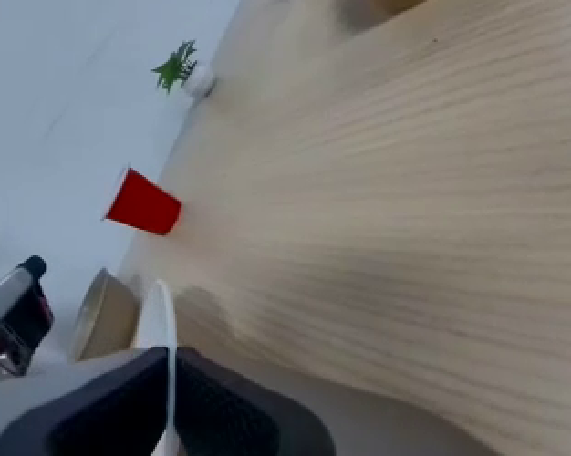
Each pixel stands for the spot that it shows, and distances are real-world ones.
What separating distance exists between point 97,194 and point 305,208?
1.406 feet

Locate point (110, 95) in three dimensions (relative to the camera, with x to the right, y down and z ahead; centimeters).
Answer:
(-31.9, -26.3, 42.1)

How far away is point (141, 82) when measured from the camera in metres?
0.463

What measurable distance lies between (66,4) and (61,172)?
379 millimetres

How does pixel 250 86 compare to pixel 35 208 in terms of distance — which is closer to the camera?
pixel 250 86

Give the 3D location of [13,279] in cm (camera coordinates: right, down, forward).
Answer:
(-24.5, 5.5, 17.0)

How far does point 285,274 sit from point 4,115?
0.539m

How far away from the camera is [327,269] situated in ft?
0.439

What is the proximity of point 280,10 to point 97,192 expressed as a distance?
1.378ft

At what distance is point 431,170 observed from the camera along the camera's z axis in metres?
0.115

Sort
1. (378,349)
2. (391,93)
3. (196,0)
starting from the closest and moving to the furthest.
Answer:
(378,349) < (391,93) < (196,0)

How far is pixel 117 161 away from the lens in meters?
0.436

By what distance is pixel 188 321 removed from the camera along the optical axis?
19.3 centimetres

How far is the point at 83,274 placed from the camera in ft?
1.301

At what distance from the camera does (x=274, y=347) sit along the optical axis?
13.2 centimetres

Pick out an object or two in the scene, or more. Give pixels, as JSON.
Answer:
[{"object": "plate", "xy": [159, 314]}]

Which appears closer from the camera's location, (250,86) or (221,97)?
(250,86)

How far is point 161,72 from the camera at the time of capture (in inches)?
14.79
